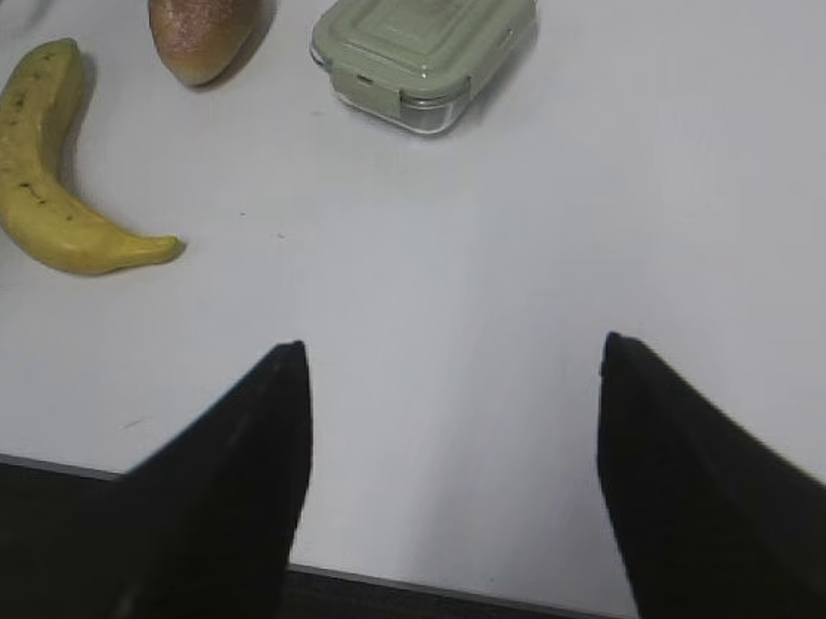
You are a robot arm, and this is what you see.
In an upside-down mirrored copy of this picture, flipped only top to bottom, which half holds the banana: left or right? left
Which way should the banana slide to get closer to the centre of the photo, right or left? right
